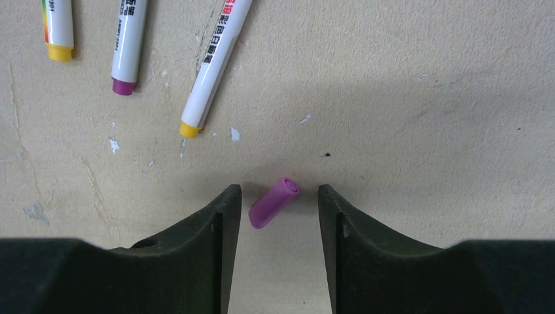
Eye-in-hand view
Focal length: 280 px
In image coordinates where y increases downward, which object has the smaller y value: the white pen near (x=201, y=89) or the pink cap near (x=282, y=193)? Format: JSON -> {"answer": "the white pen"}
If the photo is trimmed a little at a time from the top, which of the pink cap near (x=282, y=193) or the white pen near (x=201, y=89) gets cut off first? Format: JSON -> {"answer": "the white pen"}
